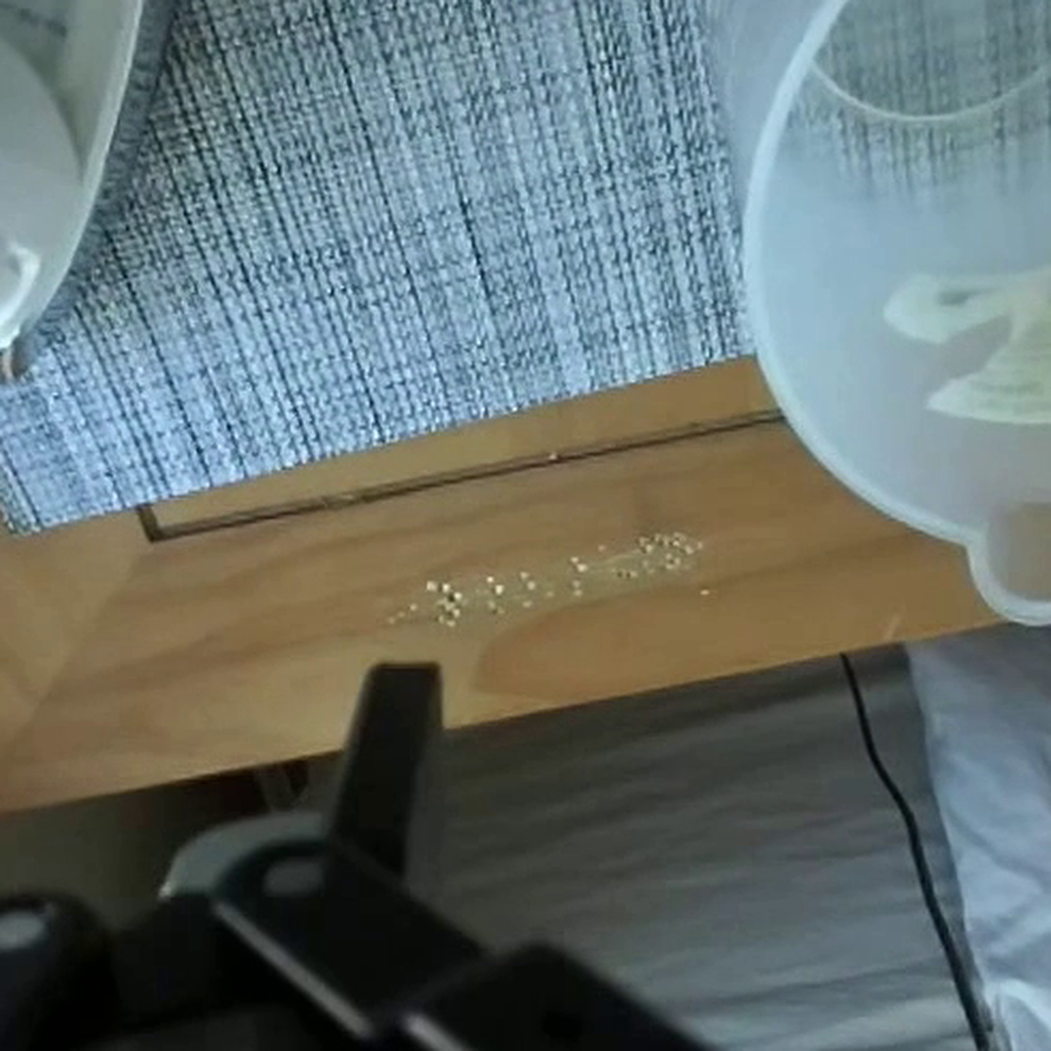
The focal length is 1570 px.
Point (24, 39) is 4.9 centimeters above the table.
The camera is 32.2 centimeters above the table.
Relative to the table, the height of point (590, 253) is 0.0 centimeters.
